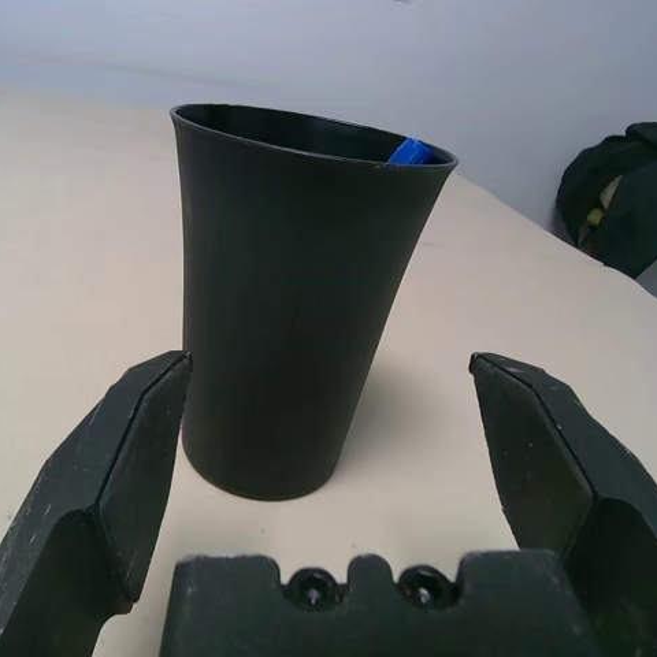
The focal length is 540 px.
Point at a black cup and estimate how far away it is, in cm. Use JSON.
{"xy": [303, 226], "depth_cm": 13.1}
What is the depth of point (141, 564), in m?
0.089
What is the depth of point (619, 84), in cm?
135.7
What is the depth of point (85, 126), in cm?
73.5
